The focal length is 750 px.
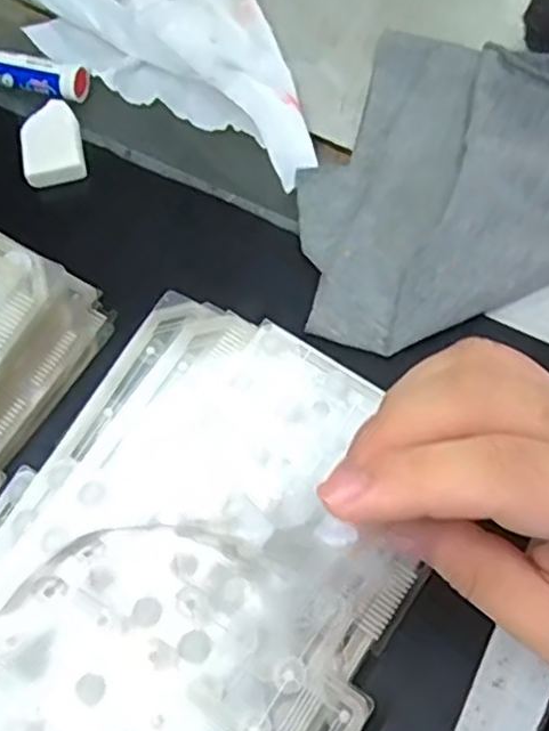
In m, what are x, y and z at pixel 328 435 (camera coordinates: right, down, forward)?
(0.019, 0.025, 0.269)

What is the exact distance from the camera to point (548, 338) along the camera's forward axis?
306mm

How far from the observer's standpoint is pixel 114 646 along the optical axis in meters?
0.248

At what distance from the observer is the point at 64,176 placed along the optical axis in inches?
13.30

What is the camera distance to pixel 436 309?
0.300 meters

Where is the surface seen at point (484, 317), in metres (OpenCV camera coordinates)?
(0.087, -0.020, 0.310)

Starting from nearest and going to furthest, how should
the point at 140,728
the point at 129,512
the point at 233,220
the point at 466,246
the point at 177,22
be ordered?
the point at 140,728, the point at 129,512, the point at 466,246, the point at 233,220, the point at 177,22

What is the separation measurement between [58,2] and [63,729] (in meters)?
0.321

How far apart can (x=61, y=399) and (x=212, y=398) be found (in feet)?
0.227

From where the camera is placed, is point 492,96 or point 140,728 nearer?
point 140,728

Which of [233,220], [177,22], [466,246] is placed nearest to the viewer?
[466,246]

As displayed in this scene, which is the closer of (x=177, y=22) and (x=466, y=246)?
(x=466, y=246)

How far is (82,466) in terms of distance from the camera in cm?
27.4

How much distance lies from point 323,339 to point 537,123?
0.482 feet

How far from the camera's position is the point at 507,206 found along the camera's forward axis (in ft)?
1.015

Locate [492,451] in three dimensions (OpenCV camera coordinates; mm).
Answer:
(51, 20, 176)

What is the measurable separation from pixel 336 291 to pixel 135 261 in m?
0.090

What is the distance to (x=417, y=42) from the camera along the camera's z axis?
36.7cm

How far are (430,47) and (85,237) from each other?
0.192m

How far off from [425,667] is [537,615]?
68 mm

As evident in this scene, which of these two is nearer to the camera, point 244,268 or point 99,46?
point 244,268

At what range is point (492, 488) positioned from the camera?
0.173 m

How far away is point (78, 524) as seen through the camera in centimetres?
26.4
